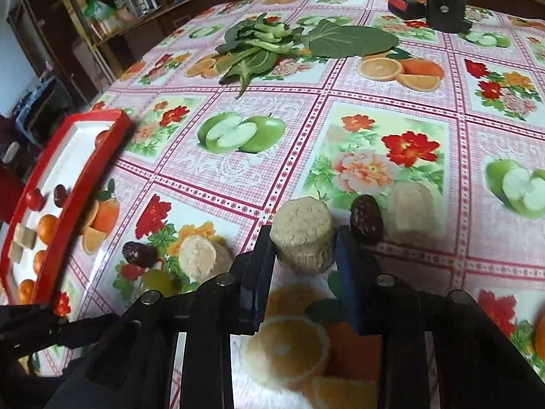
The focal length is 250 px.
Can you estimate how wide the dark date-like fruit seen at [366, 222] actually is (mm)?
17 mm
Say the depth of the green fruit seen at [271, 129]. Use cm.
19.9 cm
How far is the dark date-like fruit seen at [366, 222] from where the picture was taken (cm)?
12.3 cm
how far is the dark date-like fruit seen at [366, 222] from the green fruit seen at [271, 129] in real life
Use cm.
11.3 cm
